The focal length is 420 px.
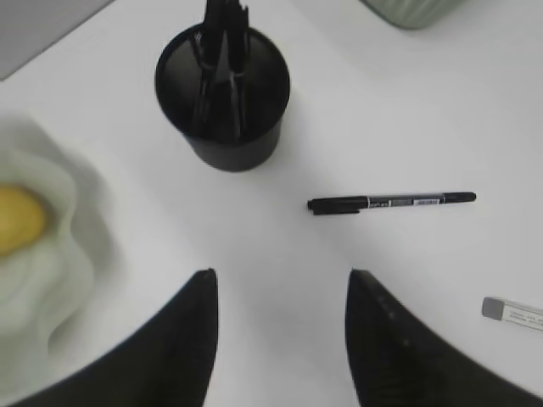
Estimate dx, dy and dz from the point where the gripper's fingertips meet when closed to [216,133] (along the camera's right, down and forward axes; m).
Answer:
(-0.036, -0.065, 0.134)

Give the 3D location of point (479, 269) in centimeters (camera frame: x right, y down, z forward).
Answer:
(17.2, 6.8, 34.8)

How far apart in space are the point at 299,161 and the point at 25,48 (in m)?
0.237

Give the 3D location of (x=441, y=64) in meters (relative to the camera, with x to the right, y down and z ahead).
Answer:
(0.149, -0.107, 0.369)

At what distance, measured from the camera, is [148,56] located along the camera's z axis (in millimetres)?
356

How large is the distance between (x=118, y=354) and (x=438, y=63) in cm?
36.8

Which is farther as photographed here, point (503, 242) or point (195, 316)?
point (503, 242)

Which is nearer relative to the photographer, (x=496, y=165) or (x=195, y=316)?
(x=195, y=316)

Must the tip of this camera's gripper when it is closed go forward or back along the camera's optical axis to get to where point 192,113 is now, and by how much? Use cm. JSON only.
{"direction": "forward", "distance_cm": 13.0}

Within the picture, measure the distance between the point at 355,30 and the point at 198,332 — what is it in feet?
1.096

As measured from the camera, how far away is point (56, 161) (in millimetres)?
337

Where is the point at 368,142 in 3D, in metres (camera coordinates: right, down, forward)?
(0.083, -0.039, 0.357)

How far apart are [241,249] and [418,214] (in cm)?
15.1

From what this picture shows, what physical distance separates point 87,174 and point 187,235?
95 millimetres

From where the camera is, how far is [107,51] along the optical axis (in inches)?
13.97

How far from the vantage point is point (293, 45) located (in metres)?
0.364

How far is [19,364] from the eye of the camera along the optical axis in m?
0.320

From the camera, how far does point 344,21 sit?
36.9cm

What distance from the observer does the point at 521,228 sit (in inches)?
13.95

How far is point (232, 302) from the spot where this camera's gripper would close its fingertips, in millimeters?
225

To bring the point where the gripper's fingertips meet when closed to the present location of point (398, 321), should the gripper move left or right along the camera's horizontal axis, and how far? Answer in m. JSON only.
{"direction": "right", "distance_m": 0.024}

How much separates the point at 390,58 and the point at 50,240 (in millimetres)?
318

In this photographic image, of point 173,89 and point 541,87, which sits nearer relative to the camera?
point 173,89

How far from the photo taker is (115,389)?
65mm

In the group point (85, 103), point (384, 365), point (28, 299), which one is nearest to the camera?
point (384, 365)

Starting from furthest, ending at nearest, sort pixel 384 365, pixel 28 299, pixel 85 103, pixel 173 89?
1. pixel 85 103
2. pixel 28 299
3. pixel 173 89
4. pixel 384 365

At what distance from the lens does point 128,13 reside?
1.180 ft
